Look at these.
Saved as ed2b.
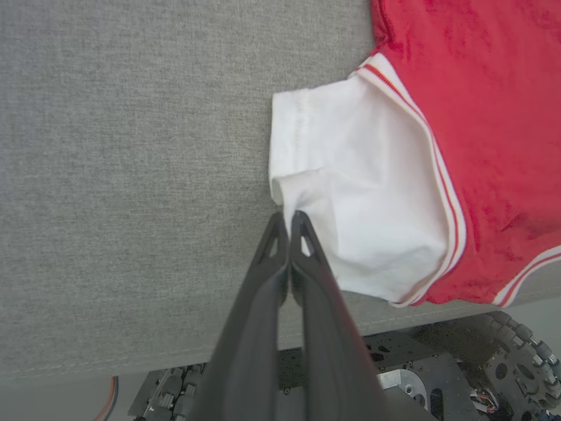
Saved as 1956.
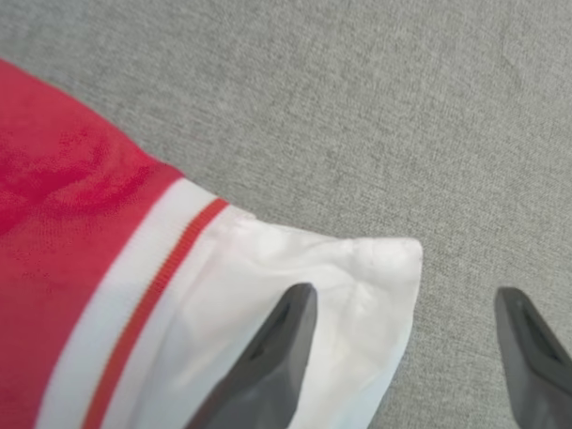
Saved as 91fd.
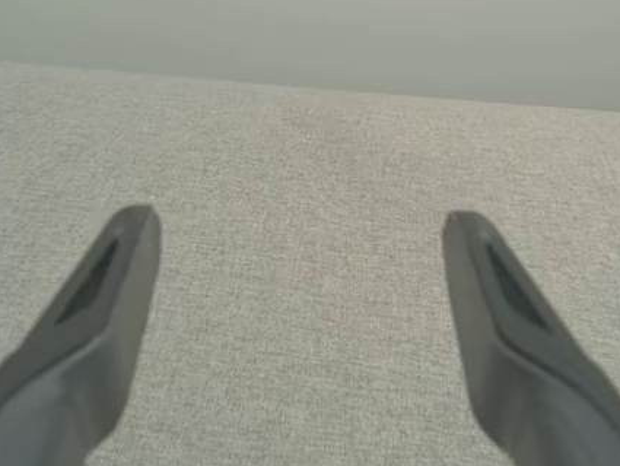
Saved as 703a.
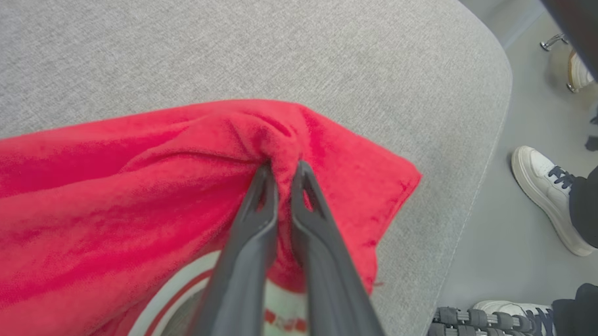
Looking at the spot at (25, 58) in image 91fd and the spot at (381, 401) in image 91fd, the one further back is the spot at (25, 58) in image 91fd.
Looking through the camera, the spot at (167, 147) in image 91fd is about 0.382m away.
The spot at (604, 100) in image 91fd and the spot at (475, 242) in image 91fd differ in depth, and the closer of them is the spot at (475, 242) in image 91fd.
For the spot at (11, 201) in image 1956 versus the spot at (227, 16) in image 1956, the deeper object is the spot at (227, 16) in image 1956.
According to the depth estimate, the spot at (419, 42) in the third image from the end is 0.165m from the camera.
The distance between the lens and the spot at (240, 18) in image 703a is 0.235m.
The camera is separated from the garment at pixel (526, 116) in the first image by 0.182m.
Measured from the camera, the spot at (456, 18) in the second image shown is 0.173m away.
